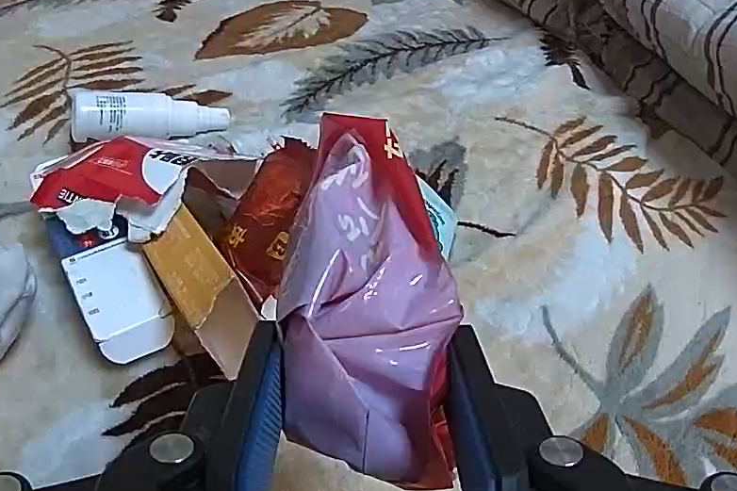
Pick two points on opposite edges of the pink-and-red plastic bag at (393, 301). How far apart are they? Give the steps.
True size ≈ 3.4 cm
Edges: (278, 295), (459, 306)
Size in pixels = √((459 − 278)² + (306 − 295)²) = 181 px
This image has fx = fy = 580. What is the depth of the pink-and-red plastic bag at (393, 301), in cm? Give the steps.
Depth = focal length × true size / size in pixels = 580 × 3.4 / 181 = 10.9 cm
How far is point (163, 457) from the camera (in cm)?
7.3
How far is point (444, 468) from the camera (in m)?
0.10
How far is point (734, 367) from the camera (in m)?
0.23
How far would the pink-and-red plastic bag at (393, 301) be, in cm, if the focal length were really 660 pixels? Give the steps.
Depth = focal length × true size / size in pixels = 660 × 3.4 / 181 = 12.4 cm
